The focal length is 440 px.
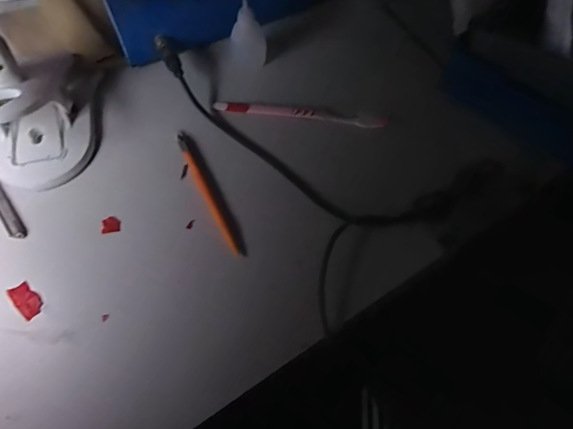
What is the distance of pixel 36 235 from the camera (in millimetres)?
379

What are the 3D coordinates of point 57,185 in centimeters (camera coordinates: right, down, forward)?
(-20.8, -2.6, 39.5)

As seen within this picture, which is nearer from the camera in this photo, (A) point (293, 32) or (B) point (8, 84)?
(B) point (8, 84)

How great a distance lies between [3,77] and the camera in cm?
35.2

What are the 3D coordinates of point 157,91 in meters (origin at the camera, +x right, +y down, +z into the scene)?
(-0.126, -0.120, 0.426)

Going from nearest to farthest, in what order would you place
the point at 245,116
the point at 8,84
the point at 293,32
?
1. the point at 8,84
2. the point at 245,116
3. the point at 293,32

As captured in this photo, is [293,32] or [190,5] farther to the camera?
[293,32]

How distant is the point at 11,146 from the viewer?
39.5cm

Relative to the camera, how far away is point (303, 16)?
485mm

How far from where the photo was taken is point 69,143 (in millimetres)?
403

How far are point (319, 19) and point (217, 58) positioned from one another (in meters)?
0.125

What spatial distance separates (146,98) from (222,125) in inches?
3.14

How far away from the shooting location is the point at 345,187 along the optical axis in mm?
406

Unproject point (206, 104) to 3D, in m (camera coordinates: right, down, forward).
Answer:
(-0.079, -0.110, 0.433)

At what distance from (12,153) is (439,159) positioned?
0.393 meters

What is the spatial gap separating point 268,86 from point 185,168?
0.134 meters

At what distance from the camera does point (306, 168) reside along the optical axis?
412mm

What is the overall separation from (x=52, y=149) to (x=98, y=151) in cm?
4.0

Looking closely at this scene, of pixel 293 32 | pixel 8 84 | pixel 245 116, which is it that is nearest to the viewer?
pixel 8 84

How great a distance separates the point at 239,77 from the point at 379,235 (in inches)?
8.56

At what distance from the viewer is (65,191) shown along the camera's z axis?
1.294ft

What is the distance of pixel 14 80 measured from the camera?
35.5 centimetres

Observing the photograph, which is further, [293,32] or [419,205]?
[293,32]
